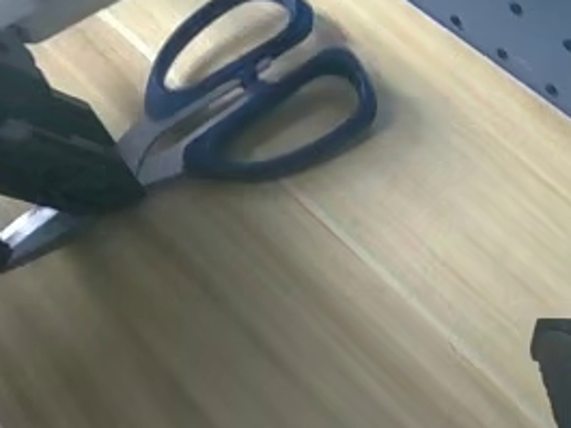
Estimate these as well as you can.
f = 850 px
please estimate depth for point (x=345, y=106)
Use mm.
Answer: 346 mm
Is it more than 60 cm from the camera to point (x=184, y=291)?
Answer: no
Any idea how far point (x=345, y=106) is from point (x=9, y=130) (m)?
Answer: 0.141 m
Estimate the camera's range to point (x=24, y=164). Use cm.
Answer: 26.9 cm
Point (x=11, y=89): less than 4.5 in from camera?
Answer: no
